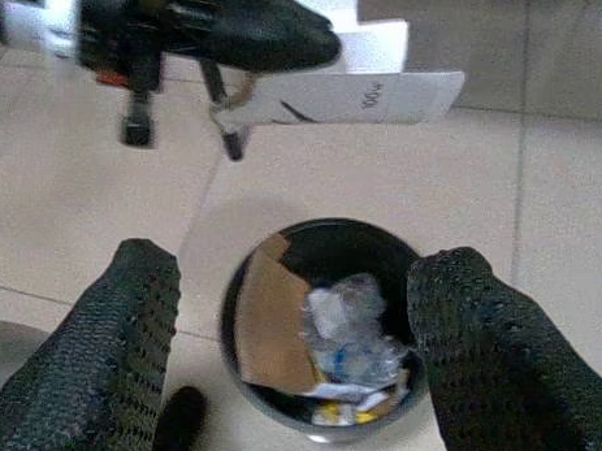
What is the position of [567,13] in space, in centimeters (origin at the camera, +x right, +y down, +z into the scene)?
(52.9, -42.2, 107.3)

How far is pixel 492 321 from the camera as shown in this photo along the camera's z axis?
2.95 inches

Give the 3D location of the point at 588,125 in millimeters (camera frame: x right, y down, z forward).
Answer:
(506, -177, 957)

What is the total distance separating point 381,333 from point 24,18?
59.3 cm

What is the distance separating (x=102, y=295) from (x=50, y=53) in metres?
0.164

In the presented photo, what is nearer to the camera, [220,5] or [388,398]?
[220,5]

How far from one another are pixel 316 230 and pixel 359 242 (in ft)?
0.180

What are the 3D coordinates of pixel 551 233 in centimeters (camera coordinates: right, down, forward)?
(40.4, 1.2, 87.3)

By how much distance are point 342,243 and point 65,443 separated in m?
0.613

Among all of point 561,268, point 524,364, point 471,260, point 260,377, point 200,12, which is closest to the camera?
point 524,364

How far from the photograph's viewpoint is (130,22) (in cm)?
19.5

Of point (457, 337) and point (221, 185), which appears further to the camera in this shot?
point (221, 185)

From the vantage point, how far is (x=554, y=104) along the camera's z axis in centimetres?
98.2

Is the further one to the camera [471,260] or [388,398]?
[388,398]

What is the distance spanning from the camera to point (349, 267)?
707mm

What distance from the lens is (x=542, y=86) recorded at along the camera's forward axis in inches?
39.38

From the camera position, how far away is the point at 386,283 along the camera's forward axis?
2.262ft

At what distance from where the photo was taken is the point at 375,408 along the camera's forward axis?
0.666 meters

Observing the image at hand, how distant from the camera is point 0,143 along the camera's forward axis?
1.068 metres

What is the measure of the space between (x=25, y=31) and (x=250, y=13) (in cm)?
8.8

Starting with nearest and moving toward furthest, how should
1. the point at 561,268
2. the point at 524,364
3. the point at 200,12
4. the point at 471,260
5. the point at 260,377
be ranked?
the point at 524,364 < the point at 471,260 < the point at 200,12 < the point at 260,377 < the point at 561,268

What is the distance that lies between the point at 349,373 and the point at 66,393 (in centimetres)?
65.5

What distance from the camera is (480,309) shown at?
7.8cm
